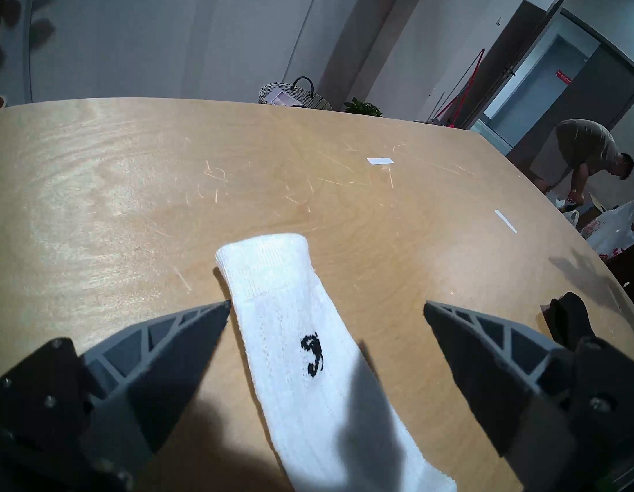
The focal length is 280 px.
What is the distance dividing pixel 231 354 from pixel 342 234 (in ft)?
0.40

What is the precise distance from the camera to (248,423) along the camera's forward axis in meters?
0.12

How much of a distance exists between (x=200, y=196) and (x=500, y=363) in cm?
18.6

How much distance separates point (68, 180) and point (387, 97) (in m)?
2.52

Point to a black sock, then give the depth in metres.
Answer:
(569,315), 0.255 metres

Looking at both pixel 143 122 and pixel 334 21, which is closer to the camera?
pixel 143 122

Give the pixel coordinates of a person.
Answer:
(593, 150)

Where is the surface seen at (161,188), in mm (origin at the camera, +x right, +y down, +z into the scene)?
(-102, -37, 179)

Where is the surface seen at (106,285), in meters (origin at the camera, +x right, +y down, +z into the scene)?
(-0.103, 0.020, 0.131)

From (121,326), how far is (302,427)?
9.4 cm

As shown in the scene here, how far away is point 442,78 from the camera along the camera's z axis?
2681 mm

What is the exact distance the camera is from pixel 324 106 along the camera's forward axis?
1462 mm

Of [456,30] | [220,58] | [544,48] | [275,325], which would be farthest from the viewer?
[544,48]

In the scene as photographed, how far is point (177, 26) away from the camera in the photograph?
115.6 centimetres

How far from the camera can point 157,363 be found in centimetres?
7.0

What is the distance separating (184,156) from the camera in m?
0.20

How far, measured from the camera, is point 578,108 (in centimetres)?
274.8

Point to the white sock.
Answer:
(287, 343)

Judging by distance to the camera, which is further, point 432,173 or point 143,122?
point 432,173

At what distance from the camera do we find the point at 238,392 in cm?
12.8
